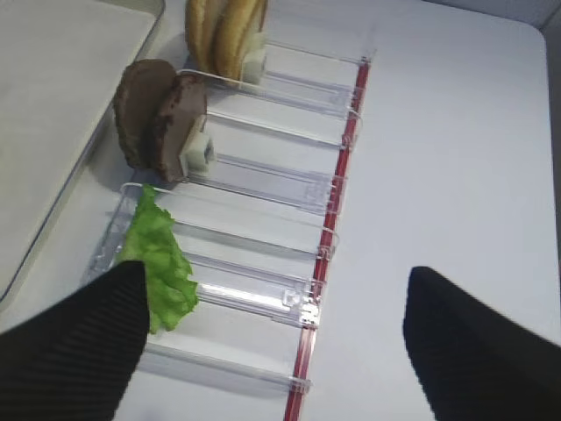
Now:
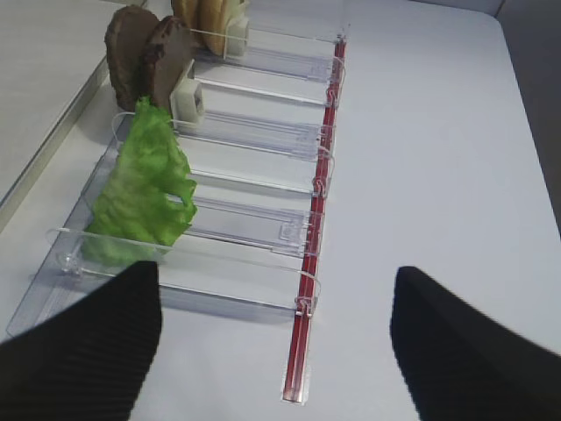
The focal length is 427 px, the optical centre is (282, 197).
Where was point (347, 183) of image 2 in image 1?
[353, 244]
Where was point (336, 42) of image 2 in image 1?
[359, 64]
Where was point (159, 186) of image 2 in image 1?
[163, 279]
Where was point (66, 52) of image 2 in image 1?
[79, 75]
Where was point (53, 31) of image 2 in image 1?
[65, 46]
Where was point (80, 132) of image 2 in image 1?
[92, 176]
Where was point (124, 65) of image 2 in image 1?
[133, 130]
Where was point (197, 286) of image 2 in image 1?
[199, 355]
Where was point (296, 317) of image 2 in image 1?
[290, 392]
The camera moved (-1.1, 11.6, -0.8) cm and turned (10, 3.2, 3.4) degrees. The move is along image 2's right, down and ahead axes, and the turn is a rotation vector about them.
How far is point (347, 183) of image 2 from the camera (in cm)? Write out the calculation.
Match in image 1: (353, 244)
Lens distortion: small
Without the rotation = (353, 244) rotated by (-10, -3.2, -3.4) degrees = (336, 317)
Disparity in y = 317 - 183 = 134 px
Pixels from centre = 317 - 197 = 120 px
Depth = (focal length * move down - pixels from centre * move ahead) / disparity = (427 * 11.6 - 120 * (-0.8)) / 134 = (4953.2 - (-96)) / 134 = 5049.2 / 134 = 37.7 cm
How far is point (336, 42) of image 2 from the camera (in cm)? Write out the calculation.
Match in image 1: (359, 64)
Lens distortion: small
Without the rotation = (359, 64) rotated by (-10, -3.2, -3.4) degrees = (327, 140)
Disparity in y = 140 - 42 = 98 px
Pixels from centre = 140 - 197 = -57 px
Depth = (focal length * move down - pixels from centre * move ahead) / disparity = (427 * 11.6 - (-57) * (-0.8)) / 98 = (4953.2 - 45.6) / 98 = 4907.6 / 98 = 50.1 cm
